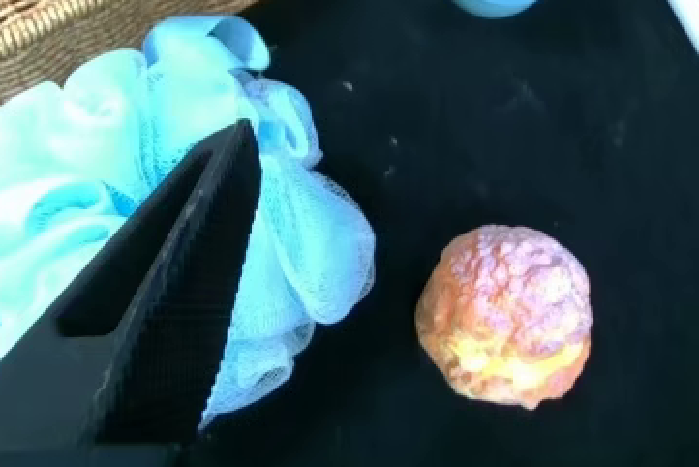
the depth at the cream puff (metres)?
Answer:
0.244
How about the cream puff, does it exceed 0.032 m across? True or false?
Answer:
True.
